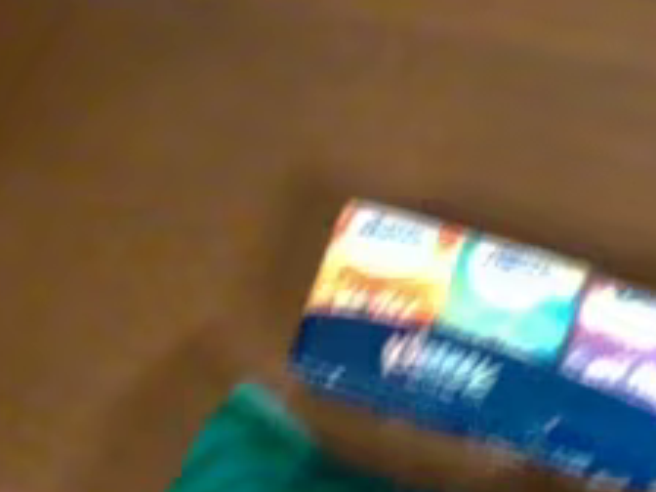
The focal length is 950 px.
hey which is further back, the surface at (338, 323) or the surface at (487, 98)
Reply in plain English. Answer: The surface at (487, 98) lies farther out.
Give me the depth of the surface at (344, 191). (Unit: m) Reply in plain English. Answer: Looks like 0.469 m.
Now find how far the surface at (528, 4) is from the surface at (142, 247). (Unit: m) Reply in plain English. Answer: Roughly 0.229 m.
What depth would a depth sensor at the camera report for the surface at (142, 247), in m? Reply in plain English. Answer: I'd say 0.479 m.
